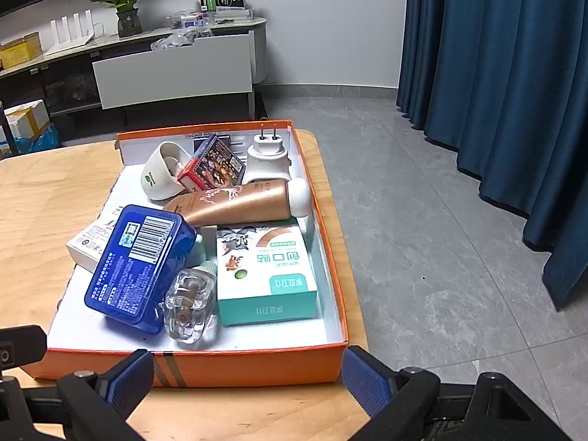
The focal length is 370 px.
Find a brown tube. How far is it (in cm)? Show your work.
Pixel: (241, 206)
Edges: (235, 187), (238, 223)
Apparent size = √((238 - 235)² + (223 - 187)²) = 36 px
Physical size ≈ 3.2 cm
Depth = focal length · physical size / apparent size = 370 · 3.2 / 36 = 32.9 cm
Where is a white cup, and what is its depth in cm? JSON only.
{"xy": [162, 172], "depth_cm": 36.7}
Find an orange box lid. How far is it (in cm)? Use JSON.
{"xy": [245, 366], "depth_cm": 22.7}
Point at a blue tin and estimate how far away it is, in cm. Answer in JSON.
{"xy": [138, 265], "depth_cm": 26.8}
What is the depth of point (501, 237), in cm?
93.8
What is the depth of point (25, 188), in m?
0.476
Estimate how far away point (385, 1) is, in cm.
133.0
